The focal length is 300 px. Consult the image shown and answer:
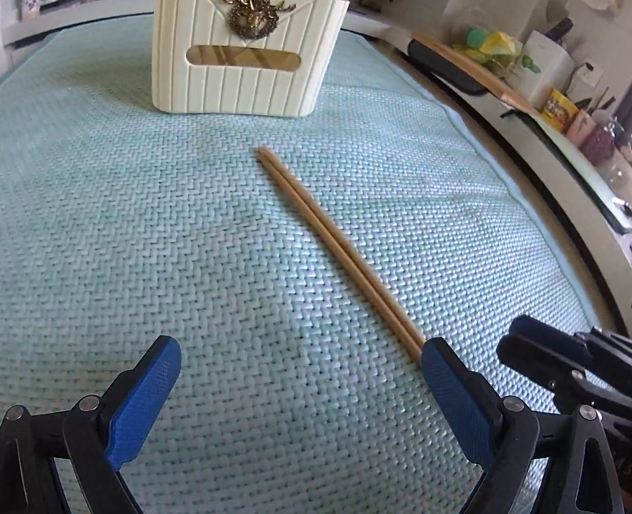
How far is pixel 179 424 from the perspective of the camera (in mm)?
105

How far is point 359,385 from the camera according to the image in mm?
140

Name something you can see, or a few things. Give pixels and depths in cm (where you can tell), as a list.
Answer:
- cluttered counter (556, 92)
- cream ribbed utensil holder (248, 44): 19.3 cm
- pale blue woven mat (105, 223): 14.9 cm

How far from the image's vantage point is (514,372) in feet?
0.56

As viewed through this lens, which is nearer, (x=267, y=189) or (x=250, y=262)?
(x=250, y=262)

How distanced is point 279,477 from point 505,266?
244mm

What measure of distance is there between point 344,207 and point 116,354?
173mm

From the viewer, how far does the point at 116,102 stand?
0.22m

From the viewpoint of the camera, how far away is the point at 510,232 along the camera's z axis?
26.8 cm

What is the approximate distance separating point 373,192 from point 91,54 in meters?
0.46

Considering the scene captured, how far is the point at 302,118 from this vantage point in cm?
27.8

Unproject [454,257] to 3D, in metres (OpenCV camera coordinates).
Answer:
(0.108, 0.001, 0.218)

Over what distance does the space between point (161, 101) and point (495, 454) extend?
308 millimetres

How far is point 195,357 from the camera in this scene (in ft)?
0.41

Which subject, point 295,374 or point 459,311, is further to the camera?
point 459,311

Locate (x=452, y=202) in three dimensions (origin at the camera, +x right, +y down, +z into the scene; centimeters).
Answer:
(12.9, -5.1, 26.3)

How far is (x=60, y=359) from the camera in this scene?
9.9cm

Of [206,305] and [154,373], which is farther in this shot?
[206,305]
